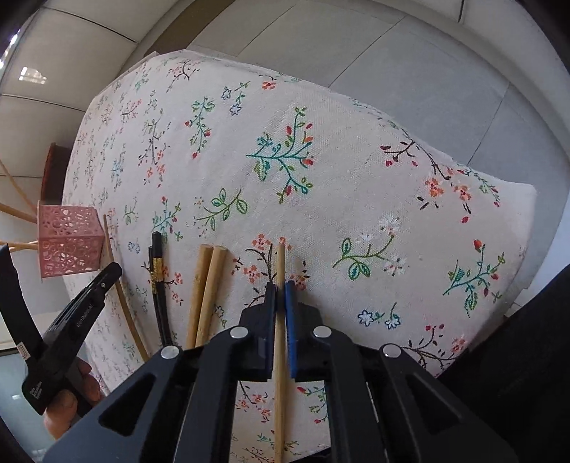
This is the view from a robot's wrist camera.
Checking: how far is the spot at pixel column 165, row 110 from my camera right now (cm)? 17.1 centimetres
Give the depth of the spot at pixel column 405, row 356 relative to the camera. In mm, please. 61 millimetres
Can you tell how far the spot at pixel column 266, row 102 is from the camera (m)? 0.129 metres
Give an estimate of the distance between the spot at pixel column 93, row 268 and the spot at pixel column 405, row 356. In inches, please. 14.1 inches
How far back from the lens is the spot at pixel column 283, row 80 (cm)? 13.1 centimetres
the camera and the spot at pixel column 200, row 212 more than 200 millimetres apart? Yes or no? no
